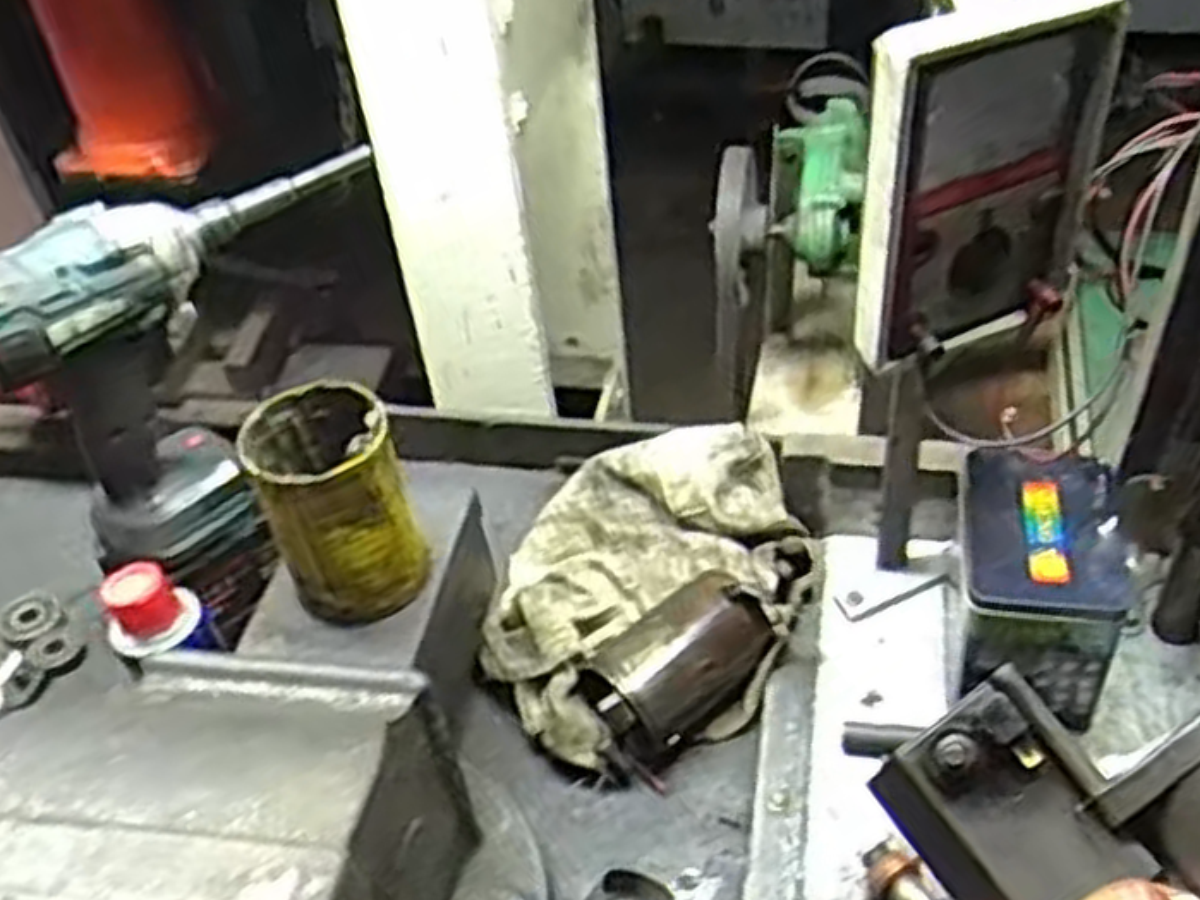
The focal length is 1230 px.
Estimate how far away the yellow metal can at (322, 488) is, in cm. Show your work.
Endpoints: (296, 386), (374, 621)
Actual span: about 13.5 cm
Span in the image = sqrt((374 - 296)^2 + (621 - 386)^2) = 248 px
Distance from the camera = focal length * actual span / span in the image = 1230 * 13.5 / 248 = 67.0 cm
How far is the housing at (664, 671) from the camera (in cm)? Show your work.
Endpoints: (607, 750), (767, 616)
Actual span: about 13.6 cm
Span in the image = sqrt((767 - 607)^2 + (750 - 616)^2) = 209 px
Distance from the camera = focal length * actual span / span in the image = 1230 * 13.6 / 209 = 80.0 cm
